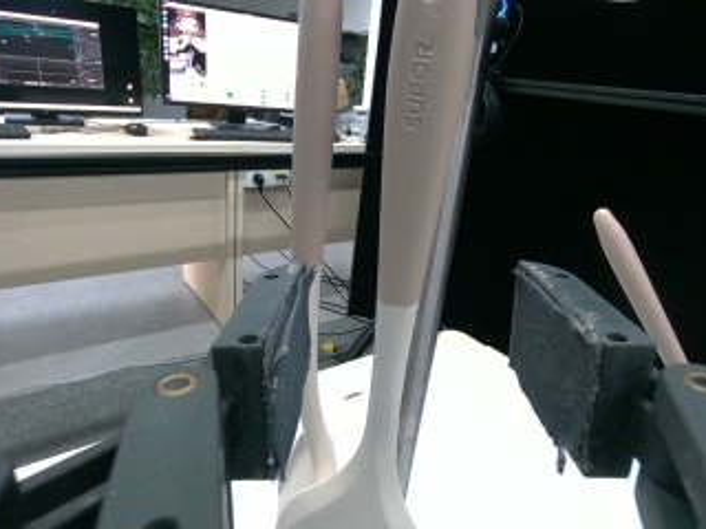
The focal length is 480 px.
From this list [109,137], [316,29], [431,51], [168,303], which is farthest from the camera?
[168,303]

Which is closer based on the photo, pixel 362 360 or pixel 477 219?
pixel 362 360

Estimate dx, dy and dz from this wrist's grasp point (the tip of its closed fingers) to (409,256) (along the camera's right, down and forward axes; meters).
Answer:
(0.004, -0.010, 0.045)

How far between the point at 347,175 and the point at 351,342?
0.67 meters

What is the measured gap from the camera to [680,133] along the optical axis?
101.9cm

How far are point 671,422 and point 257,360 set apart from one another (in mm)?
58

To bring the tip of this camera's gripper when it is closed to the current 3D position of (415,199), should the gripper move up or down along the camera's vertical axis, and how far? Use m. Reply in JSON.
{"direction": "up", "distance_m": 0.028}

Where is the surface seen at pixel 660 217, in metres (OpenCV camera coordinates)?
(0.715, -0.110, 1.073)

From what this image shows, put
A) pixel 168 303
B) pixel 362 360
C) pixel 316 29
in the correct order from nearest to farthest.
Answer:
pixel 316 29
pixel 362 360
pixel 168 303

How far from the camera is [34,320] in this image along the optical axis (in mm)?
1933

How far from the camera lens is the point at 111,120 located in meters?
1.75

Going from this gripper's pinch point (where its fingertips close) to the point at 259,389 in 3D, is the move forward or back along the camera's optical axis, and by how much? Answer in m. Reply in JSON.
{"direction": "back", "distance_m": 0.039}

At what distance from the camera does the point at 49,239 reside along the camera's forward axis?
57.58 inches

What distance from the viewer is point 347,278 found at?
2036 mm

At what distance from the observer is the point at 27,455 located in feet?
4.24

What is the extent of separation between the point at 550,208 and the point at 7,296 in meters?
2.19

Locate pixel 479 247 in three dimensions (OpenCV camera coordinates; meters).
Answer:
(0.407, -0.053, 1.517)

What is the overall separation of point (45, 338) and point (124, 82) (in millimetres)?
990

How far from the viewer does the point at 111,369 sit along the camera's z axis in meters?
1.69

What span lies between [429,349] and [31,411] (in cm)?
161.7

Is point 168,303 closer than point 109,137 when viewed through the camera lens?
No

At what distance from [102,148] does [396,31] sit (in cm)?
106.9

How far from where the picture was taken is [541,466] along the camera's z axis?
48.1 centimetres

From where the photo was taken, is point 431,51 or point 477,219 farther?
point 477,219

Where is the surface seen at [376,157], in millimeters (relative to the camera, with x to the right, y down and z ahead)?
(70, -317, 1421)

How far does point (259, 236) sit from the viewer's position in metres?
1.83

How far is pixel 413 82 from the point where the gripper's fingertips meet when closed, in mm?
64
